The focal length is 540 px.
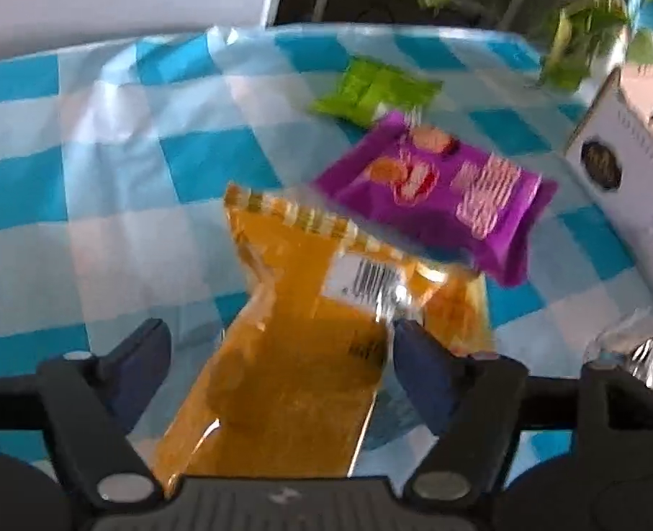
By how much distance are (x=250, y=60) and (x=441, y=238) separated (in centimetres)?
20.1

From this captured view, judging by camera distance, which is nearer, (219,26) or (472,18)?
(219,26)

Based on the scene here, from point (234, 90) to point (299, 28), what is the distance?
0.363 feet

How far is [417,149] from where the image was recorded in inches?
11.26

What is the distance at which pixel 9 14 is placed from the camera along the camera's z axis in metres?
0.362

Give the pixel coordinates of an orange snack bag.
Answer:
(304, 361)

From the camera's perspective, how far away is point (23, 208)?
0.233m

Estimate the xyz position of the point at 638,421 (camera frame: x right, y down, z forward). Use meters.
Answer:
(0.055, 0.029, 0.080)

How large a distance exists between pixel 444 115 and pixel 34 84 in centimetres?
28.6

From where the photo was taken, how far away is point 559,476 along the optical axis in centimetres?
6.3

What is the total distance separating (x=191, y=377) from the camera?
0.208 m

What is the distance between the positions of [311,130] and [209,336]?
0.158 meters

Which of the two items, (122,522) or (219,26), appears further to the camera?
(219,26)

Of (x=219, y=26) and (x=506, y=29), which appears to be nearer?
(x=219, y=26)

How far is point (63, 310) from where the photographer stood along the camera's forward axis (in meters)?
0.209

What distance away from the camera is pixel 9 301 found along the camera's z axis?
0.668ft

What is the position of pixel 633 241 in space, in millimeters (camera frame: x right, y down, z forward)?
(210, -11, 323)

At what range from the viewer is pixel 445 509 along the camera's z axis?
0.061m
